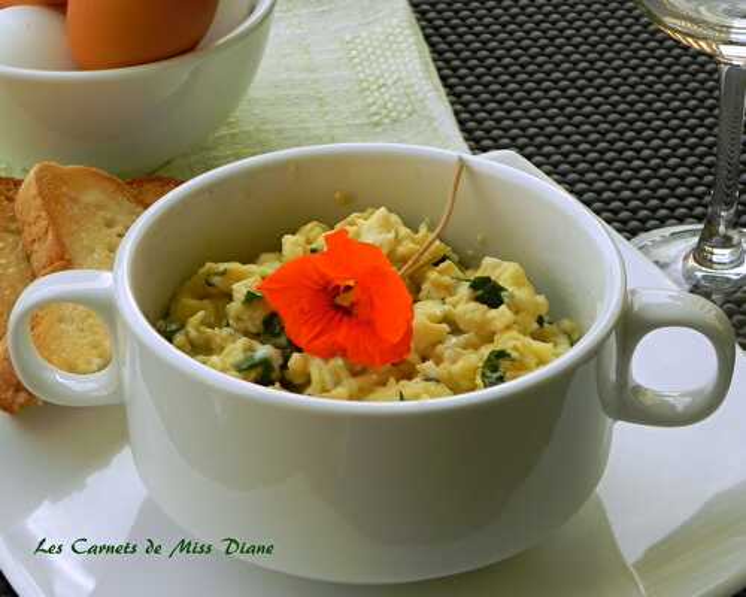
Seen from the camera, the bowl handle seen at (627, 342) lies at a depth of forty-six centimetres.
From where the picture was taken, the orange nasturtium flower is about forty-six centimetres away.
The scrambled egg seen at (443, 321) is at a depth of forty-seven centimetres.
The 3D distance between the orange nasturtium flower seen at (343, 303) and the bowl handle seen at (627, 342) comes to six centimetres.
Seen from the camera, pixel (503, 202) lies at a depth of fifty centimetres.
Measured from the camera, pixel (342, 190) is fifty-one centimetres away.
In this image, the depth of pixel (503, 357) is roughly forty-five centimetres.
The estimated depth of pixel (327, 329) from the camera is forty-six centimetres.
